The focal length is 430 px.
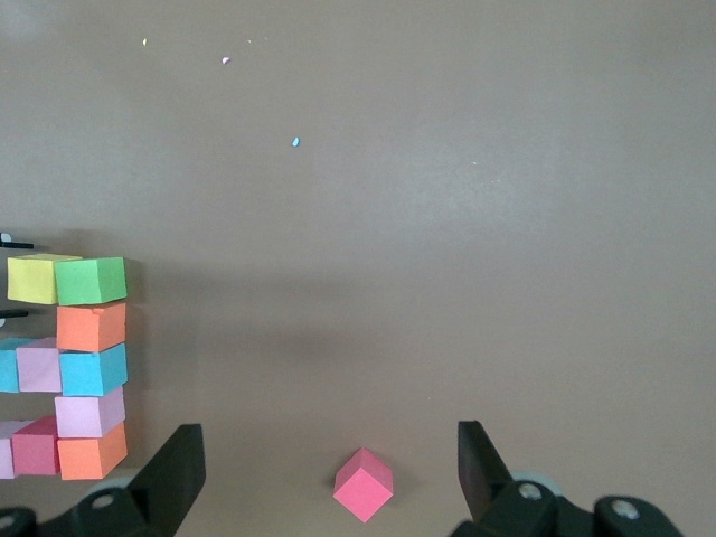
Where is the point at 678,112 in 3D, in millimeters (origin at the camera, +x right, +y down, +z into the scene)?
(425, -211, 573)

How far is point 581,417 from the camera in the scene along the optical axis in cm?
62.6

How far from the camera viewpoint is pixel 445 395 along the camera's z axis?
2.073 ft

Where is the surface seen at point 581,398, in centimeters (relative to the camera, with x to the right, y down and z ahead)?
(32.0, 18.6, 62.3)

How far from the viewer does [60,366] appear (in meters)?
0.59

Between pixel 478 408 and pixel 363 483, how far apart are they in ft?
0.64

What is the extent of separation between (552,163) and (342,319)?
36.2cm

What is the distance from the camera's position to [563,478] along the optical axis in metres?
0.64

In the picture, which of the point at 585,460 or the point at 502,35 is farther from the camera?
the point at 585,460

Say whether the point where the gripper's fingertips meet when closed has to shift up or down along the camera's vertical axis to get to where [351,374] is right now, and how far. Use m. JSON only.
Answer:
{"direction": "down", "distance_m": 0.093}

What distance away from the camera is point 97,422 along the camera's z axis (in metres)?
0.60

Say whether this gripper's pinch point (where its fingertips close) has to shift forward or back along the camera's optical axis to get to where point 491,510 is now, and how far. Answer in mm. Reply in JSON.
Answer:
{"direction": "back", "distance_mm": 60}

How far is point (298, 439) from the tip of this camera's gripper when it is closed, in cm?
53.1

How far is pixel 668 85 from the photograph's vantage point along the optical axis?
57.0 centimetres

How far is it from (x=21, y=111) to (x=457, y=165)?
62.4 cm

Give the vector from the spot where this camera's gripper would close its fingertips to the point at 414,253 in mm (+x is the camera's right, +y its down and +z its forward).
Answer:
(87, -83, 448)

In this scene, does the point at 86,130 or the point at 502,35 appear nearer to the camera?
the point at 502,35

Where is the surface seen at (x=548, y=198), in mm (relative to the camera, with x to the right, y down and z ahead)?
(259, -99, 594)

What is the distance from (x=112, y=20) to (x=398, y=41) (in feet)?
1.31

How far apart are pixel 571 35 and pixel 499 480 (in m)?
0.63

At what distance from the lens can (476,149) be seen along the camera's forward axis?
591mm

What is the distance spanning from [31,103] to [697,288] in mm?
976

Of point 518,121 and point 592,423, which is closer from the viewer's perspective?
point 518,121

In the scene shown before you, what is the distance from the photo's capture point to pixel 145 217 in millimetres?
624

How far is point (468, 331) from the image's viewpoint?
620mm
